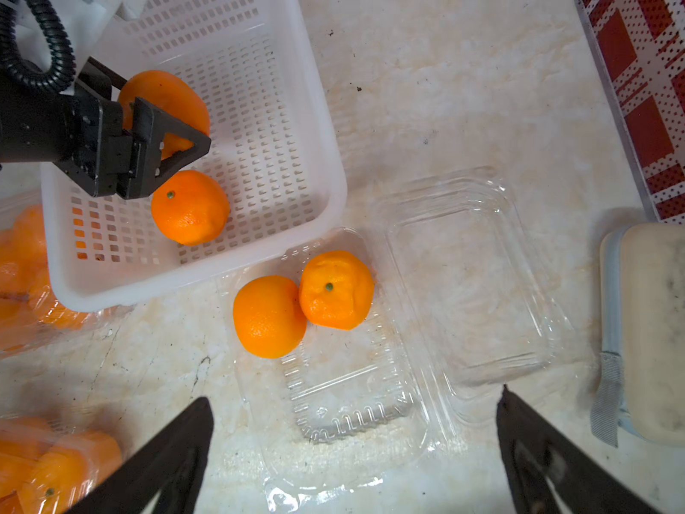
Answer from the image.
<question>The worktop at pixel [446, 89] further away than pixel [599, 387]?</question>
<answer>Yes.</answer>
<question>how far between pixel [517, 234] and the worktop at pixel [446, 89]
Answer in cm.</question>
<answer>19.0</answer>
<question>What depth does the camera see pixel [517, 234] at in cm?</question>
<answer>31.8</answer>
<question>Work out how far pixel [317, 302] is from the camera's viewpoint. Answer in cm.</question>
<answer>27.8</answer>
